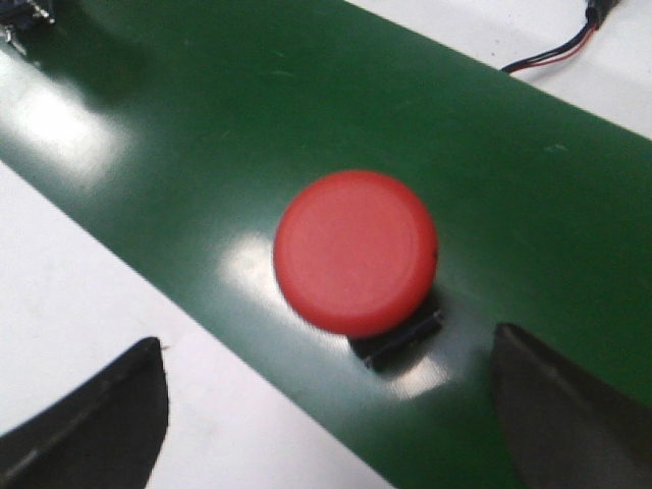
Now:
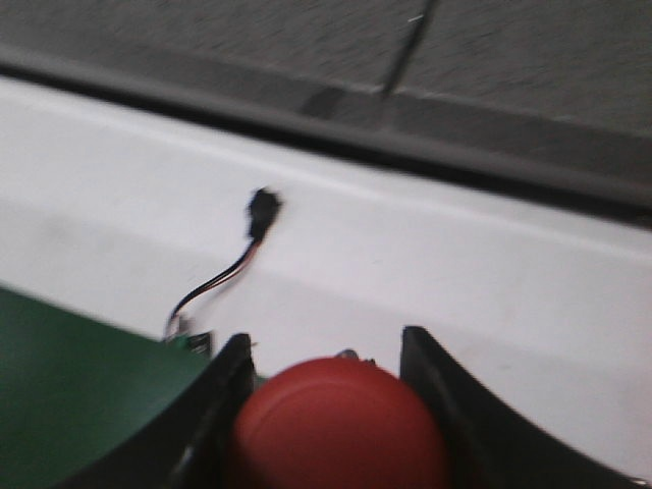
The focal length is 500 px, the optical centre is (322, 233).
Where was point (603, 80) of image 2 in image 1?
out of view
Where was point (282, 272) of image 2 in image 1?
[626, 71]
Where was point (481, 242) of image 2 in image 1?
out of view
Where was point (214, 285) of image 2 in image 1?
[539, 64]
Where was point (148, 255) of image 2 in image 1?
[432, 15]
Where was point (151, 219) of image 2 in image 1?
out of view
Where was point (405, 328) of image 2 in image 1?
on the gripper
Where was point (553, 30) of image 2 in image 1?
out of view
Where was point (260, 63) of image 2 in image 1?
out of view
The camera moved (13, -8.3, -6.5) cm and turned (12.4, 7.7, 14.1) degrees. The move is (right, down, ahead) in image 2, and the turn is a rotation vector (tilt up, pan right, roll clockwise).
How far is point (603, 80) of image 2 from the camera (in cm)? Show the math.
Same point in image 1: out of view, so can't triangulate
Depth ≈ 27.7 cm
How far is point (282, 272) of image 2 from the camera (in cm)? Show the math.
Same point in image 1: (626, 71)
Lens distortion: small
Without the rotation = (626, 71) rotated by (-12.4, -7.7, -14.1) degrees = (498, 137)
Parallax in x = 498 − 282 = 216 px
Pixels from centre = 498 − 322 = 176 px
Depth = (focal length × move right − pixels from centre × move ahead) ÷ parallax = (500 × 13 − 176 × (-6.5)) ÷ 216 = (6500 − (-1144)) ÷ 216 = 7644 ÷ 216 = 35.4 cm
